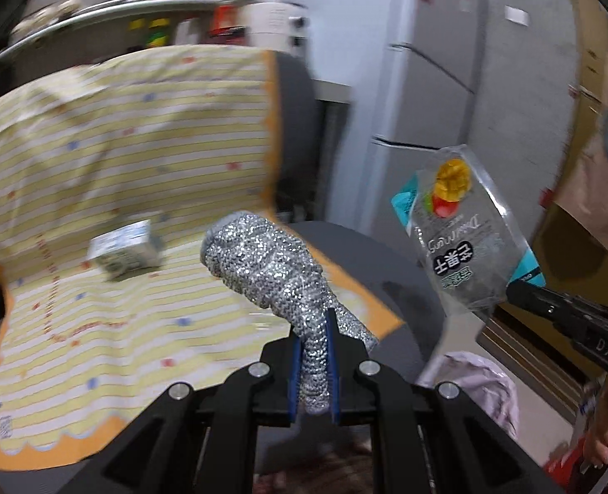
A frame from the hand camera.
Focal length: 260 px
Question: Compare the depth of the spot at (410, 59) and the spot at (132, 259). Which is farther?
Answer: The spot at (410, 59).

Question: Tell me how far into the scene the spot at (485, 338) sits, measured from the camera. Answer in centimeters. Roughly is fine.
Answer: 84 cm.

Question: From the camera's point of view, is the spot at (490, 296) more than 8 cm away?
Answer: Yes.

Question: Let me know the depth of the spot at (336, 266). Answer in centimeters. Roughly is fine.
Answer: 39 cm.

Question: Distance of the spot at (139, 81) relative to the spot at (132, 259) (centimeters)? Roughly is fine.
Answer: 28 cm.

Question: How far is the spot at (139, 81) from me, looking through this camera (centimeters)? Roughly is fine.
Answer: 27 cm.

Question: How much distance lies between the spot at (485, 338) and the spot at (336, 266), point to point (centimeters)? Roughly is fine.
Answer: 92 cm.

